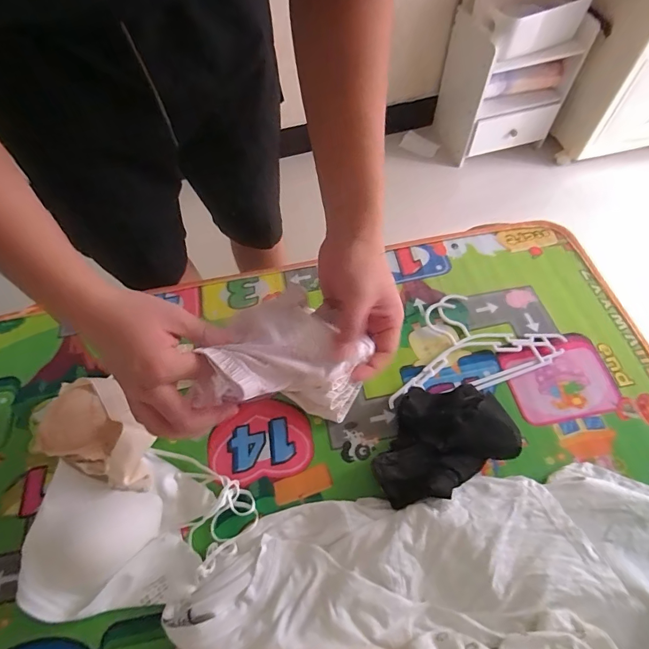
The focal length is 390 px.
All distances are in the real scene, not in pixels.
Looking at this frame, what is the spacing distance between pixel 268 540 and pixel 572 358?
1.645 ft

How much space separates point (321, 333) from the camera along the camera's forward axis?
34.9cm

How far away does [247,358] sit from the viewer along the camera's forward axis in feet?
1.108

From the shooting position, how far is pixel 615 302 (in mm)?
637

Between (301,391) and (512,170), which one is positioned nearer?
(301,391)

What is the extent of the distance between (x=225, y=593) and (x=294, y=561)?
8.3 cm

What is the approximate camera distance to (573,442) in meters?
0.535

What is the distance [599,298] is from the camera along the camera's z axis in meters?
0.650

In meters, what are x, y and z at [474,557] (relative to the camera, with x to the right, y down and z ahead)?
(0.163, 0.253, 0.420)

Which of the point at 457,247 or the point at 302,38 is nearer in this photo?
the point at 302,38

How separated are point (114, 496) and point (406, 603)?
37.6 cm

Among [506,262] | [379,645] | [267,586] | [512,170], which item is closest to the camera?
[379,645]

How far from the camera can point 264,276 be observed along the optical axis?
70.4 cm

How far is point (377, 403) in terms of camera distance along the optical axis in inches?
22.36

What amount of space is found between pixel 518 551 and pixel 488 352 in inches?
10.58

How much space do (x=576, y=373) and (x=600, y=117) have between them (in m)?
1.083

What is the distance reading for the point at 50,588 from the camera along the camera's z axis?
0.438 metres

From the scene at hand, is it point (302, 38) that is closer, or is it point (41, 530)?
point (302, 38)

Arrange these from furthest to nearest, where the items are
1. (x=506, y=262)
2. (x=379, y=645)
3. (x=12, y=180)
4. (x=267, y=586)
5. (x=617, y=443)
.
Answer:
(x=506, y=262) > (x=617, y=443) > (x=267, y=586) > (x=379, y=645) > (x=12, y=180)

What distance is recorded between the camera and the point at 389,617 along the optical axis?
1.337 feet

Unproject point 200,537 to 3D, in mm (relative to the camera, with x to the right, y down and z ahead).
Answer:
(-156, 266, 480)

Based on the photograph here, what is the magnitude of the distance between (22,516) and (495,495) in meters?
0.617

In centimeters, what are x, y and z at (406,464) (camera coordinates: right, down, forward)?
(10.5, 17.9, 49.7)
